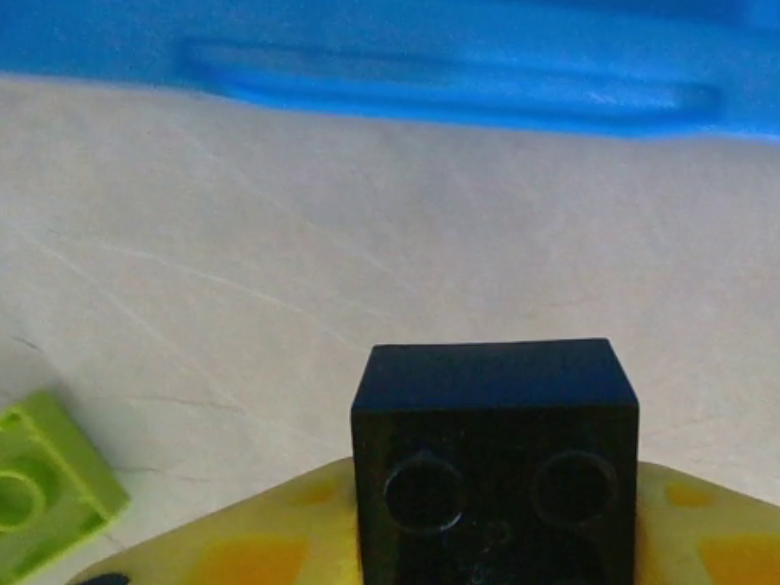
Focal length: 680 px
[request] If both were identical tools, which would look smaller to this wrist camera, the studs-up black cube at 497,449 or the green lego at 31,488?
[reply] the green lego
[request] Supposing the image were spun a quarter turn twice, would the studs-up black cube at 497,449 lie to the right or left of the green lego at 31,488?
[reply] left
[request] If I crop a thin strip at a time from the left side, which of the green lego at 31,488 or the studs-up black cube at 497,449 stays in the picture longer?
[reply] the studs-up black cube
